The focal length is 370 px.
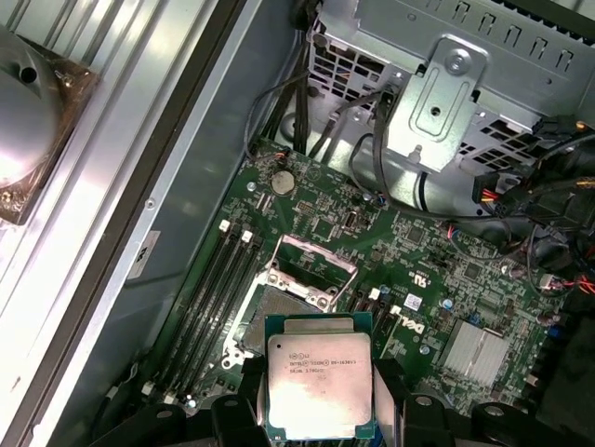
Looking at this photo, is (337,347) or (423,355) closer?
(337,347)

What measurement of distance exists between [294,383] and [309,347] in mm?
15

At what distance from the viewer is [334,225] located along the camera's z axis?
0.319 m

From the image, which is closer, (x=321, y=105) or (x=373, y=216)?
(x=373, y=216)

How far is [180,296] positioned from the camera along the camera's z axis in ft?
1.037

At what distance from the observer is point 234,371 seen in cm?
31.4

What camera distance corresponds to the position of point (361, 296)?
12.15 inches

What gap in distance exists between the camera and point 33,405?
0.538 feet

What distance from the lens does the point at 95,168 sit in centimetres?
33.5

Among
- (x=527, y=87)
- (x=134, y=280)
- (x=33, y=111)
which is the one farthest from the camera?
(x=33, y=111)

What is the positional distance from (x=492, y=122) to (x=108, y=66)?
33.5 cm

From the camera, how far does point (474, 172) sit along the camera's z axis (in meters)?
0.336

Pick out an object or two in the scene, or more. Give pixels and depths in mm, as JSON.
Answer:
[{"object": "silver drive cage", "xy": [447, 103], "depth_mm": 241}, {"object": "cpu cover", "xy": [317, 262], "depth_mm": 318}]

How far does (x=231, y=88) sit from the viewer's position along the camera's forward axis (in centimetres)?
21.3

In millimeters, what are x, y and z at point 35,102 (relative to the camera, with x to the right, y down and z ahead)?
(-220, -105, 305)

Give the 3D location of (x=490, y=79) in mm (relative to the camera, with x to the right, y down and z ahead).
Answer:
(128, -99, 242)

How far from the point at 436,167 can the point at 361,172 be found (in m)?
0.101

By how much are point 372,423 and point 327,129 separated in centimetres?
25.5
